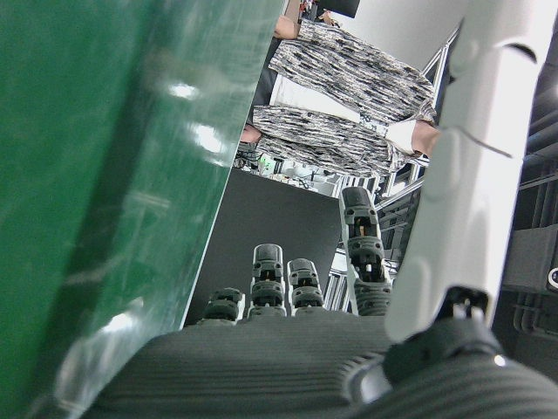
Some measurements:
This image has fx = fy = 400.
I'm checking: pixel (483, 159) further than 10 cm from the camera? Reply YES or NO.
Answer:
NO
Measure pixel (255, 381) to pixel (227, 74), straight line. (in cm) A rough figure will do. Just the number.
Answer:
12
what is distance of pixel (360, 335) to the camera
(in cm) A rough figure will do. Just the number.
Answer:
9
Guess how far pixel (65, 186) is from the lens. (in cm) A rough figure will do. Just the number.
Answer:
6
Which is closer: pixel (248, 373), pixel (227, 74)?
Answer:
pixel (248, 373)
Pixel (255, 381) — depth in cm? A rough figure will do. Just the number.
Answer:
7
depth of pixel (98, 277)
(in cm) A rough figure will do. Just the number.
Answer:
9
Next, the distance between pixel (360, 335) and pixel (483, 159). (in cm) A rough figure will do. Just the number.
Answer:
4
